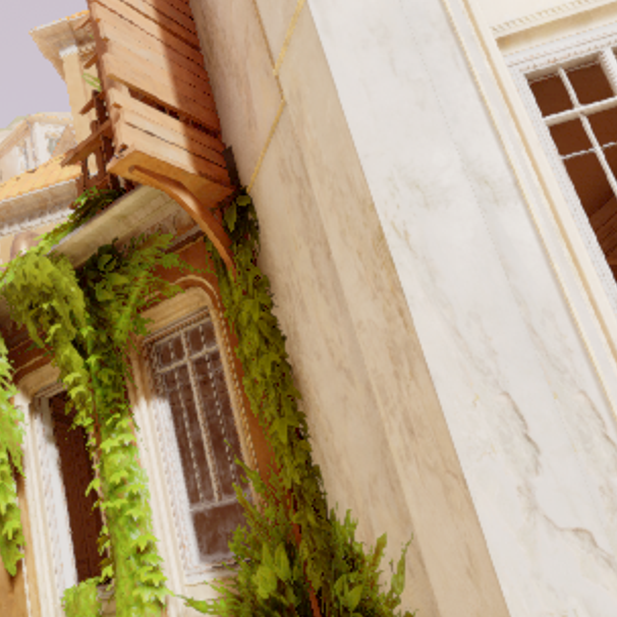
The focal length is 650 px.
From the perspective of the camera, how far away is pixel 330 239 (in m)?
4.27

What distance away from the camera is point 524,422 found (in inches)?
131

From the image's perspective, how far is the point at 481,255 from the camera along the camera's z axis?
3.57 meters

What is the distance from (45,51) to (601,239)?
12.1 metres

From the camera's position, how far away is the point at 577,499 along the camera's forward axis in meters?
3.21

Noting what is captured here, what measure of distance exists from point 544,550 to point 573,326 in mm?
1106

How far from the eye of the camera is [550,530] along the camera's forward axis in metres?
3.18

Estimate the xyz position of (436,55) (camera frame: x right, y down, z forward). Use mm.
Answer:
(707, -1473, 4048)

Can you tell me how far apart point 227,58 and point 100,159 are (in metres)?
2.35

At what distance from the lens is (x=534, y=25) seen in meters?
4.29

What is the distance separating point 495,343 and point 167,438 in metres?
4.72

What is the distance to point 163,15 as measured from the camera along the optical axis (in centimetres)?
671

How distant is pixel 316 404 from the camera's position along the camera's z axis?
17.6ft

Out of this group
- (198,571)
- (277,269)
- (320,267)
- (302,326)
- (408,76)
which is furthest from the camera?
(198,571)

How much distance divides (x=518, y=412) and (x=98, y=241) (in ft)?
17.4

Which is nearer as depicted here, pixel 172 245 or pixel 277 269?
pixel 277 269

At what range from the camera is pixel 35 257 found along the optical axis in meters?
7.22

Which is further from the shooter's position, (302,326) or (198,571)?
(198,571)

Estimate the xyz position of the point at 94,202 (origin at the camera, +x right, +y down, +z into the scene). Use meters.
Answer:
(-2.37, -1.16, 6.89)

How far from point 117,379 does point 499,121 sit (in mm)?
5026

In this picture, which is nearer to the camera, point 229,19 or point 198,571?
point 229,19

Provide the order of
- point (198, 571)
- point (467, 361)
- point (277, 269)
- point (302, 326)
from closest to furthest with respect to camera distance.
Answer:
point (467, 361) → point (302, 326) → point (277, 269) → point (198, 571)

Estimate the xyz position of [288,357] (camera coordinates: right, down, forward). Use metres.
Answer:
(-0.22, 0.43, 5.78)
